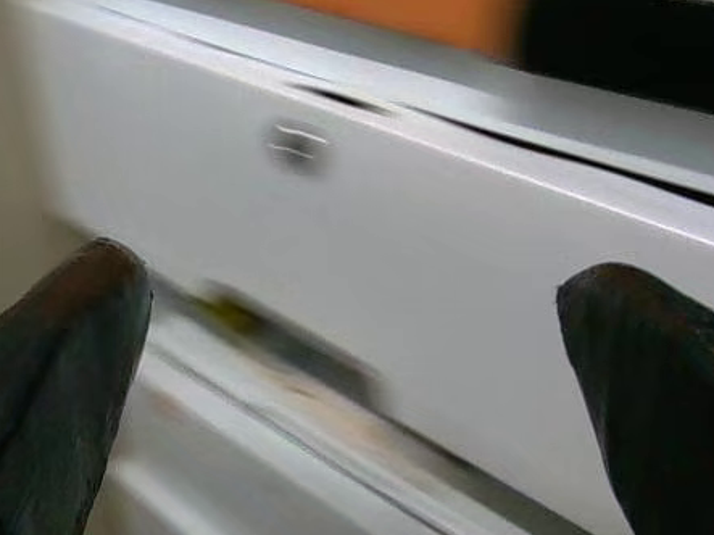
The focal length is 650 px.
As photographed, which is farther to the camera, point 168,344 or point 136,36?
point 168,344

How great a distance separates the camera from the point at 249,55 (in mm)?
281

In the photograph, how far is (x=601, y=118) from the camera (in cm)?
22.8

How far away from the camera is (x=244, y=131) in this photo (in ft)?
0.979

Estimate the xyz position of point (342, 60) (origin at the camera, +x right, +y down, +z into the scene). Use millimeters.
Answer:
(-6, -85, 267)

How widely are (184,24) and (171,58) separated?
0.017m

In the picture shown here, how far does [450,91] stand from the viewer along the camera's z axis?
24.3 centimetres

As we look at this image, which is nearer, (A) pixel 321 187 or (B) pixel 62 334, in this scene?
(B) pixel 62 334

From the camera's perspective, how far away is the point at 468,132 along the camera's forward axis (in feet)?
0.802

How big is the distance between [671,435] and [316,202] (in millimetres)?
228

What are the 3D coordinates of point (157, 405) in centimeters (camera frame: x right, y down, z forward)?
(-15.8, 10.9, 50.7)

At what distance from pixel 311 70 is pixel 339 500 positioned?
0.979 ft

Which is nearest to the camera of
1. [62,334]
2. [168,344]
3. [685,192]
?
[62,334]

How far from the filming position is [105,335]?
79 mm

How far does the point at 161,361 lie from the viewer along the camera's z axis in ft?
1.603

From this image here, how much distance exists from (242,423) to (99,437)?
0.402 m

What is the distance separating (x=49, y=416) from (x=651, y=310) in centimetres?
7.0

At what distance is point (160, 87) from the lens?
0.316 metres

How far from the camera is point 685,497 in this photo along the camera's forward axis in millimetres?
76

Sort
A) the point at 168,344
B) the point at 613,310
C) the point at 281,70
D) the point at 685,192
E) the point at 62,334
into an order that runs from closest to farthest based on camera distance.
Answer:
the point at 62,334 < the point at 613,310 < the point at 685,192 < the point at 281,70 < the point at 168,344

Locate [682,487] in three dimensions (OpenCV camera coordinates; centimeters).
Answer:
(3.6, 2.4, 7.6)

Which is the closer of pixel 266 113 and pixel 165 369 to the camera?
pixel 266 113
